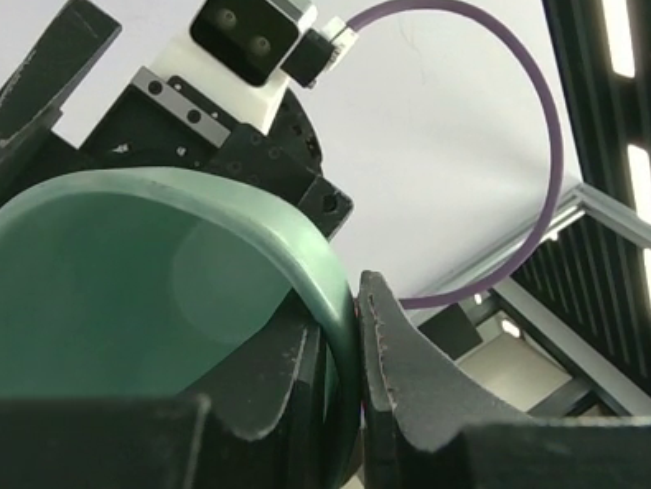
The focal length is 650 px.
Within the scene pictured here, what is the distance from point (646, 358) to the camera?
13.516 feet

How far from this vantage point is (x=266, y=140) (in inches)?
11.00

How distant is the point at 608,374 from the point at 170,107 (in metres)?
4.545

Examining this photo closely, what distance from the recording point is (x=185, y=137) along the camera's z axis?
289 millimetres

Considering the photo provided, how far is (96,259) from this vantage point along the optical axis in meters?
0.156

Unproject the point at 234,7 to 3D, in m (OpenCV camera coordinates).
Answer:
(-0.039, -0.101, 0.268)

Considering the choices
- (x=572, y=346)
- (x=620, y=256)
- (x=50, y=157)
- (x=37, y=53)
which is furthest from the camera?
(x=572, y=346)

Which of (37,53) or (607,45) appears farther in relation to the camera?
(607,45)

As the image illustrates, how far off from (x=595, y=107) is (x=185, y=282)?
10.334ft

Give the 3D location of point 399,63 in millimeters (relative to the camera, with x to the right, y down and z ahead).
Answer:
(93, -227, 793)

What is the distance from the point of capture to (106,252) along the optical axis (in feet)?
0.513

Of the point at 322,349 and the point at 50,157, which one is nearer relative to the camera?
the point at 322,349

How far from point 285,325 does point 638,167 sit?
10.280 feet

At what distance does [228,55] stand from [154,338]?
0.511 feet

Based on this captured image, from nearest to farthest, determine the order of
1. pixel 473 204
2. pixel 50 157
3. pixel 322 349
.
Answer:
pixel 322 349 → pixel 50 157 → pixel 473 204

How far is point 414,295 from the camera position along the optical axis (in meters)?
1.011

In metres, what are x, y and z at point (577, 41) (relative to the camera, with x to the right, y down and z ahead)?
(1.113, -0.893, 2.759)

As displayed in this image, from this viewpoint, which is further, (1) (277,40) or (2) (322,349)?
(1) (277,40)

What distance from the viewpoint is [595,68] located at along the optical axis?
2.768 m

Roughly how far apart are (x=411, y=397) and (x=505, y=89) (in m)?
0.863

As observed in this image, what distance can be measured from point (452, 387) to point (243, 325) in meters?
0.107

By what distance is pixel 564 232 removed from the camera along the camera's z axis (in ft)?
13.449

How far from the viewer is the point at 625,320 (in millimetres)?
4057
